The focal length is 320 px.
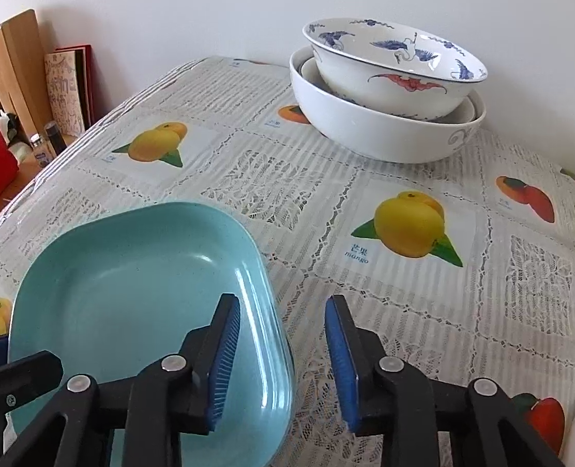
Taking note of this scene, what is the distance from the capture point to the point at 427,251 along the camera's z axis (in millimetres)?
220

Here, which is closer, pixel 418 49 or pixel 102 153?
pixel 102 153

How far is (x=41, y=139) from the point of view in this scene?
0.48 m

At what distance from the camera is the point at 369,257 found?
21.7 centimetres

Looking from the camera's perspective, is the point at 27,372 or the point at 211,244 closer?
the point at 27,372

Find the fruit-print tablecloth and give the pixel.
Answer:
(406, 283)

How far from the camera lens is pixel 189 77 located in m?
0.39

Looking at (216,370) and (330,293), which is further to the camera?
(330,293)

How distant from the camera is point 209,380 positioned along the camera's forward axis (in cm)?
7.3

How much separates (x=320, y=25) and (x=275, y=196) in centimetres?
19.4

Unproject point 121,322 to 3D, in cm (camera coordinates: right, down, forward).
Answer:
(-9.3, 5.1, 15.7)

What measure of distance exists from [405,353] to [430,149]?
0.16 meters

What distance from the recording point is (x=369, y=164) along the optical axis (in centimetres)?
28.3

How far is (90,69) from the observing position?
1.727 feet

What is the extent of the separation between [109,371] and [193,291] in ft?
0.22

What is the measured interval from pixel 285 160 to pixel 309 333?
0.16 metres

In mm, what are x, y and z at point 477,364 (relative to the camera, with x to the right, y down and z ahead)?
(122, 85, 167)

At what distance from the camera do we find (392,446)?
5.1 cm
